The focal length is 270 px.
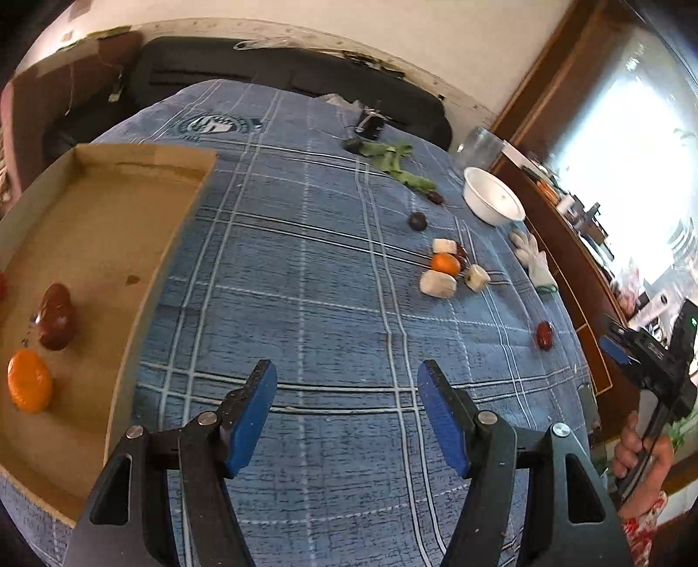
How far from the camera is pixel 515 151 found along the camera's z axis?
86.8cm

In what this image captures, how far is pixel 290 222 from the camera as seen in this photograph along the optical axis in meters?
0.250

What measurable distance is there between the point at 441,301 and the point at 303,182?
207 mm

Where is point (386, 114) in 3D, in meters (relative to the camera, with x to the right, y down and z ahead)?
(0.192, -0.902, 1.122)

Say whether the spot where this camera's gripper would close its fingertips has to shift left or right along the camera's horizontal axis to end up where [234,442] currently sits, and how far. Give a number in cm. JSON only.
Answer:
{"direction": "left", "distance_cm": 3.2}

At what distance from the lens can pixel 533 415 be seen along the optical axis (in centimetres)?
22.2

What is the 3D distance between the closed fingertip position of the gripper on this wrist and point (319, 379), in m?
0.050

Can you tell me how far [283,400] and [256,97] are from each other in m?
0.601

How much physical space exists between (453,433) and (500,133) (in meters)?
1.572

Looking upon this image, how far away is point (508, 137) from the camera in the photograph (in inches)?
40.99

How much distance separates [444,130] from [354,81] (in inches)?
21.27

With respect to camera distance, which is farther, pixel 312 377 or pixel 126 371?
pixel 312 377

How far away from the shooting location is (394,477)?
146mm

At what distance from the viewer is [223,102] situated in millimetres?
386

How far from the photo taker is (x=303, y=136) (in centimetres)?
38.2

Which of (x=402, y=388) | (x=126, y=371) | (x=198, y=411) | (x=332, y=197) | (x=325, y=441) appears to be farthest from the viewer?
(x=332, y=197)

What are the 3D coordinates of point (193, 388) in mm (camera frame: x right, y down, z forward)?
(-92, 56, 133)

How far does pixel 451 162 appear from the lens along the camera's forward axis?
60.3cm

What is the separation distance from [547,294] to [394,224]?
334mm

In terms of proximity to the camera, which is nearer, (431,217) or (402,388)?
(402,388)

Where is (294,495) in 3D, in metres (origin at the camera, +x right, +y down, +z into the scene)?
(-0.031, 0.114, 0.119)

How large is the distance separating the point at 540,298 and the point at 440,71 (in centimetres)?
146.5

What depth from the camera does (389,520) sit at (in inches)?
4.94

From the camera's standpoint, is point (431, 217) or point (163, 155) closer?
point (163, 155)

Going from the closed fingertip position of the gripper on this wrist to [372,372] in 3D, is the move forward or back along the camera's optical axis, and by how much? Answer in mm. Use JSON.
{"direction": "forward", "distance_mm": 59}

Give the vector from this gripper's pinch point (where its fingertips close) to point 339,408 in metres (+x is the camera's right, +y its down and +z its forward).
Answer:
(-0.005, 0.040, 0.033)

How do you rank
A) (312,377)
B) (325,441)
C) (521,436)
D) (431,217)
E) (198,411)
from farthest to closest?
(431,217)
(312,377)
(325,441)
(198,411)
(521,436)
